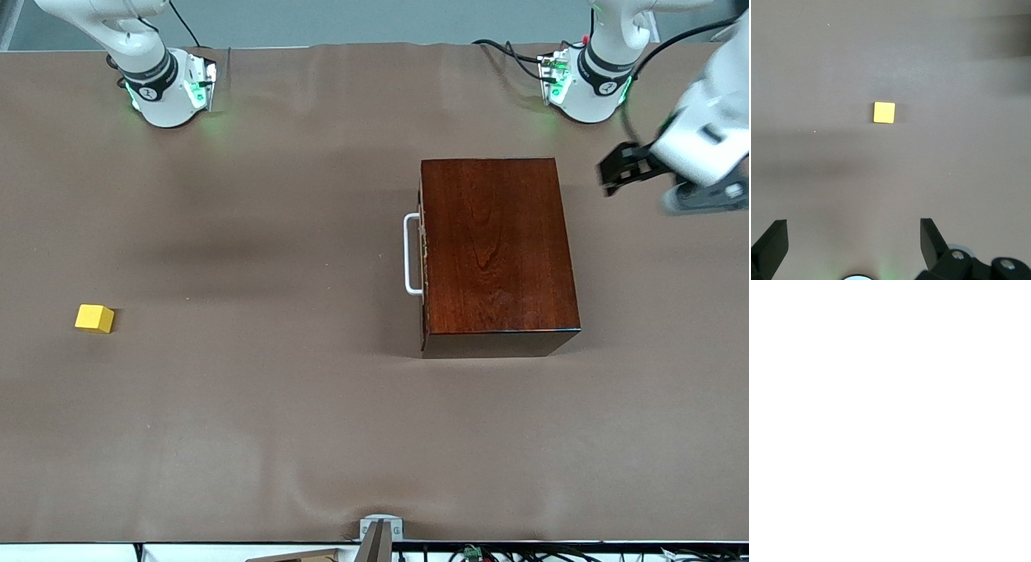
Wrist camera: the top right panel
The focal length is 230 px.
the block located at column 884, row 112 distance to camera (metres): 0.559
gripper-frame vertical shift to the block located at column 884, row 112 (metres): up: 0.083
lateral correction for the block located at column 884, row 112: right
